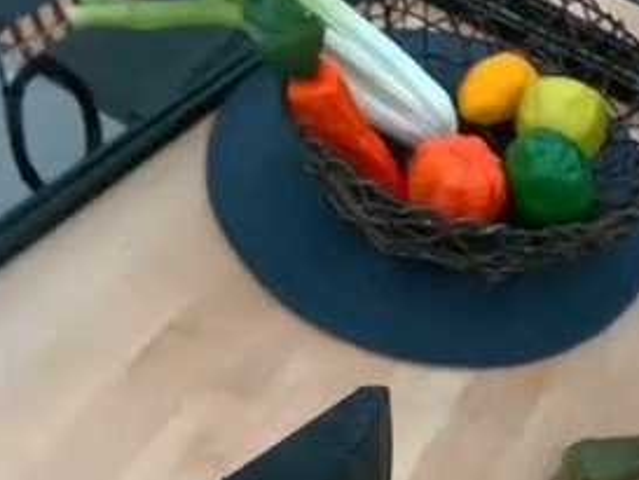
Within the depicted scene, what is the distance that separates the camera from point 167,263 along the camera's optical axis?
55.7 cm

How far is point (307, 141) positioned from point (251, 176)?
9.7 cm

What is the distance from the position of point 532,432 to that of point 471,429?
0.042m

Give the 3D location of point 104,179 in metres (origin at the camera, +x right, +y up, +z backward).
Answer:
(-0.150, 0.042, -0.592)

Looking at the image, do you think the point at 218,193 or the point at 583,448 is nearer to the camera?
the point at 583,448

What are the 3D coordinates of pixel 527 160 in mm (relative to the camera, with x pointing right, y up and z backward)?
(154, 59, -547)

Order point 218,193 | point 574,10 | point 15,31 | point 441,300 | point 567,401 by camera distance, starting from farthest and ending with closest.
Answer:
point 15,31, point 574,10, point 218,193, point 441,300, point 567,401

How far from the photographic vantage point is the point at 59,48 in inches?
78.90

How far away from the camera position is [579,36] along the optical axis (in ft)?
2.411

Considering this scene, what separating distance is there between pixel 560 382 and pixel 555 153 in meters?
0.168

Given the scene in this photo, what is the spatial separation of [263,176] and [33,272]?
0.566 ft

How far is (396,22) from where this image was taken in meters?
0.746

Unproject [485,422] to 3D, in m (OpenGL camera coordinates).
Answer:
(0.110, -0.121, -0.486)

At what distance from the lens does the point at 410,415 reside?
0.488m

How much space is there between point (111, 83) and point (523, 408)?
163.5cm

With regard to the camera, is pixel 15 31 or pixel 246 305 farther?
pixel 15 31

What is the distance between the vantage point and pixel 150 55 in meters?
2.009

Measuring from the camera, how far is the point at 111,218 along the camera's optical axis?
1.905 ft

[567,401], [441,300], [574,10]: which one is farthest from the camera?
[574,10]

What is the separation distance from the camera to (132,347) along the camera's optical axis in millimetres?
512

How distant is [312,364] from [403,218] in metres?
0.115

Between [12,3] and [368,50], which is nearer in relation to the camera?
[368,50]

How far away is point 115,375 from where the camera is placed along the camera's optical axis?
0.499 m
